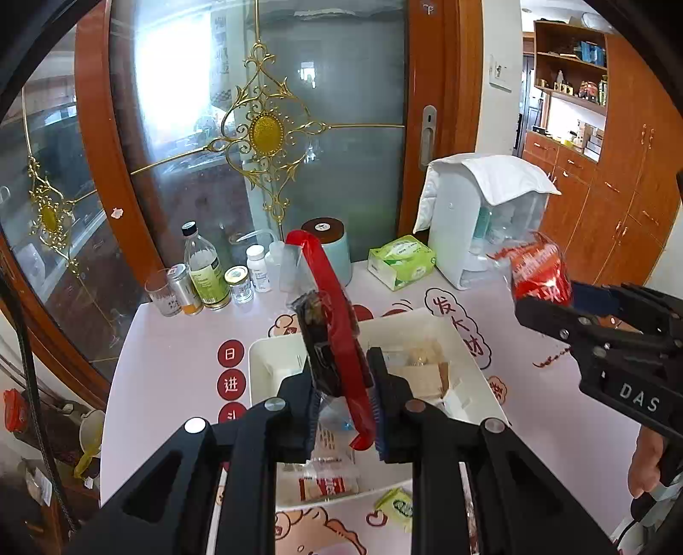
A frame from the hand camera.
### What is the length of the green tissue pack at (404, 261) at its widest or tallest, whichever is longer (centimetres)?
Around 14.8 centimetres.

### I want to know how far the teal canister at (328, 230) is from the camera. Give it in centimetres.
Around 51.2 centimetres.

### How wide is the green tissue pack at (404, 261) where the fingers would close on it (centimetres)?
Around 10.0 centimetres.

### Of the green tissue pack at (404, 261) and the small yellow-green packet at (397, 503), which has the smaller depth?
The small yellow-green packet.

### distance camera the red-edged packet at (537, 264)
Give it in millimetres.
Around 125 millimetres.

